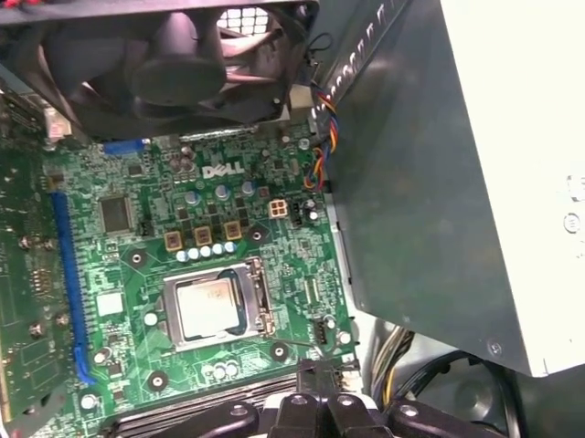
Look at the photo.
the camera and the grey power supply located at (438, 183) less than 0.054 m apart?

No

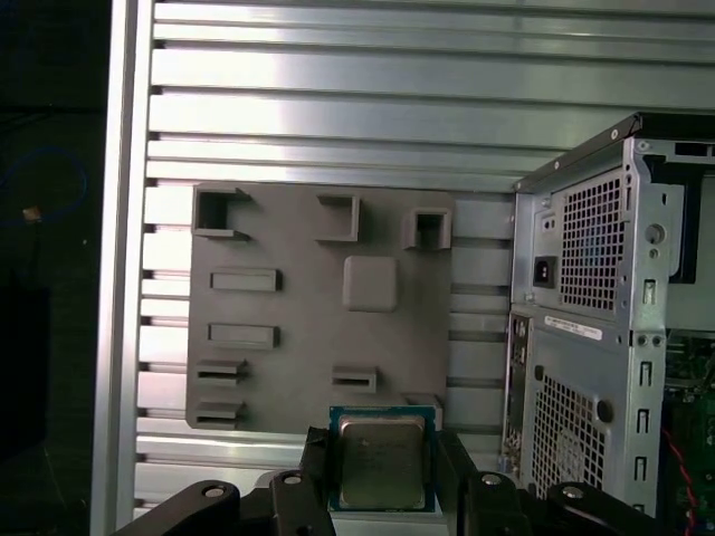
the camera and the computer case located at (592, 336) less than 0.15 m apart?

No

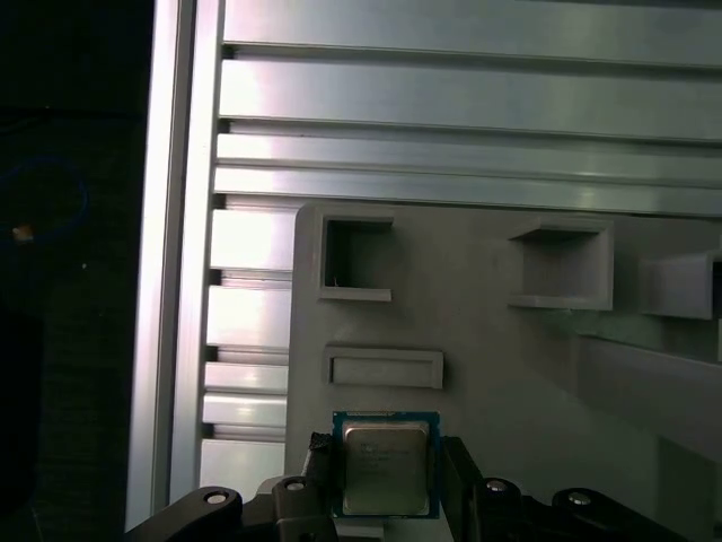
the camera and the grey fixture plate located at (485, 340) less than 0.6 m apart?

Yes

